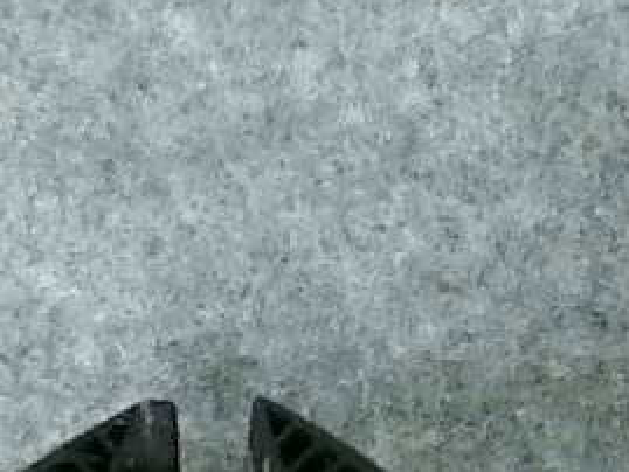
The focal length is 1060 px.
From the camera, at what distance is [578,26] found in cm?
13.3

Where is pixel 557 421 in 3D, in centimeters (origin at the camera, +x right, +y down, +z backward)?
(2.8, 2.2, -12.8)

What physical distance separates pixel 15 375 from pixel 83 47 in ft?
0.138

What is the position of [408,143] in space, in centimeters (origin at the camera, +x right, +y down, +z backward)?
(1.1, -1.1, -13.2)

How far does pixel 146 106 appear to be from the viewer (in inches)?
5.22

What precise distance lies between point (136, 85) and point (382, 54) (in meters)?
0.031

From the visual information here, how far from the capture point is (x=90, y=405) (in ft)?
0.422

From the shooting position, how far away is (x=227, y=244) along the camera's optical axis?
0.429 feet

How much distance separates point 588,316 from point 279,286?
3.7cm

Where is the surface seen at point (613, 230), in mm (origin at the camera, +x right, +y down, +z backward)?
(35, -1, -131)

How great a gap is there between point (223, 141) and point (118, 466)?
4.4cm

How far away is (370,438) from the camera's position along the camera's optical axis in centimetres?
12.8

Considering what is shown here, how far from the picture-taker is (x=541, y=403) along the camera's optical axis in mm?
129

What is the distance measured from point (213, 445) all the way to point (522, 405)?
0.122 feet

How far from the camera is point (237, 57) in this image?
133 mm

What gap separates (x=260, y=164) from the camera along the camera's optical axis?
5.18 inches

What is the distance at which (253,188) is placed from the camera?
131 millimetres
